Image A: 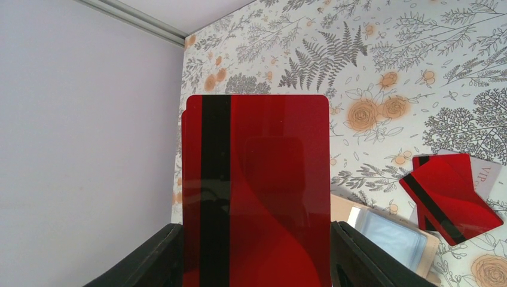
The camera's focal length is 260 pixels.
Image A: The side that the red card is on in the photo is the right.
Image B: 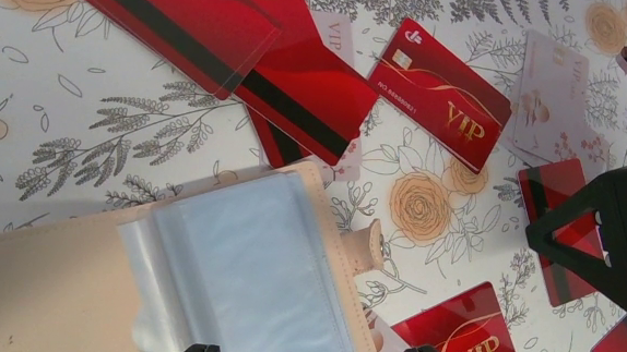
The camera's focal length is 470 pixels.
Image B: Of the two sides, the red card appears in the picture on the right.
